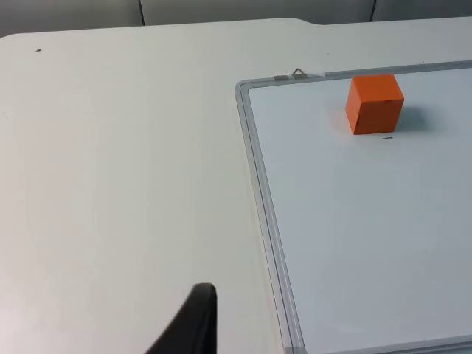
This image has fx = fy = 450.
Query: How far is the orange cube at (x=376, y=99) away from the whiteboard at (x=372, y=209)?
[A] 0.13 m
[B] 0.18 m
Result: [A] 0.13 m
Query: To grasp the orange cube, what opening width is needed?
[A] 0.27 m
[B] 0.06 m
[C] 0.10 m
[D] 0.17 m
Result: [B] 0.06 m
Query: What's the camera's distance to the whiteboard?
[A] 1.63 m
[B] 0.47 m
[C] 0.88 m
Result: [B] 0.47 m
